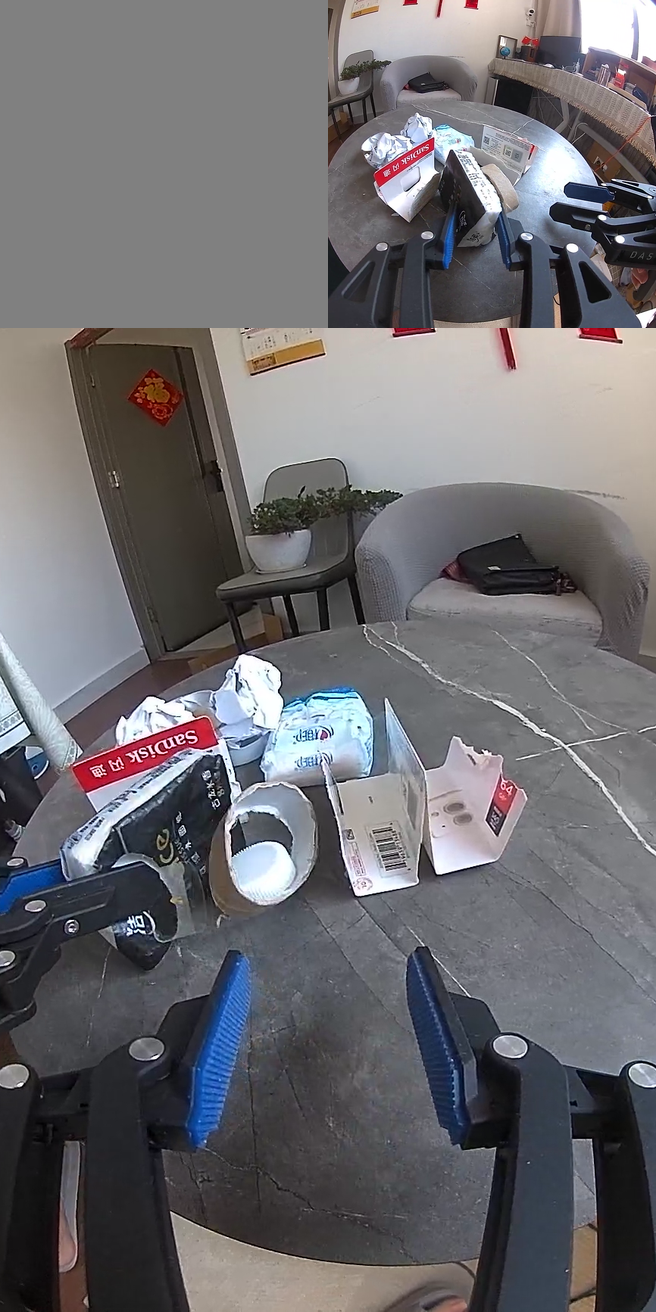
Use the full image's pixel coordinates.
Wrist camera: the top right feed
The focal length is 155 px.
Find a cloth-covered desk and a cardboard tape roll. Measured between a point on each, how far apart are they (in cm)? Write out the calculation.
Cloth-covered desk: pixel (590, 85), depth ≈ 55.0 cm
Cardboard tape roll: pixel (502, 186), depth ≈ 13.9 cm
Gap across the image ≈ 71.6 cm
Depth gap = 55.0 − 13.9 = 41.1 cm
Distance = √(gap across the image² + depth gap²) = √(71.6² + 41.1²) = 82.6 cm
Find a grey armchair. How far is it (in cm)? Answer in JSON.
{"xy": [452, 74], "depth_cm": 114.0}
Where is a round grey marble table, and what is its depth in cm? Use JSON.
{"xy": [553, 156], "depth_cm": 25.8}
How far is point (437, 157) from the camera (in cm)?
20.4
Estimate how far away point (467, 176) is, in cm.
11.1
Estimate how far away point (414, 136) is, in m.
0.185
